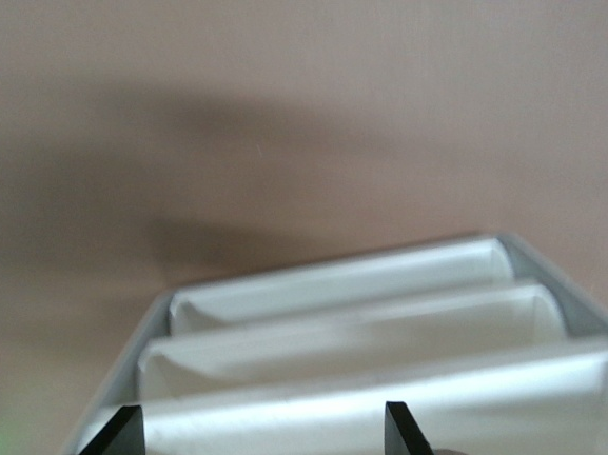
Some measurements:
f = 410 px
In the hand cam, gripper up or down to aim squarely at the topmost drawer at x=373, y=427? Return JSON. Answer: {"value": "down"}
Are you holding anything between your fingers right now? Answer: No, nothing can be seen held between your fingers.
How much approach distance remains between the fingertips and the topmost drawer at x=373, y=427? I need it in millimeters. Return JSON. Answer: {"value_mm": 27}
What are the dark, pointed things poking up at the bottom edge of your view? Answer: Your gripper's fingers
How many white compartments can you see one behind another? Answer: Three
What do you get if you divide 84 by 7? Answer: Dividing 84 by 7 gives 12.
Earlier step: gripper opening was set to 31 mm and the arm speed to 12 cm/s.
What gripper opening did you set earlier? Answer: 31 mm
How much left-right adjustment before the fingers are lined up with the topmost drawer at x=373, y=427? I need it in millimeters. Return JSON. Count right as positive. Answer: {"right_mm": 49}
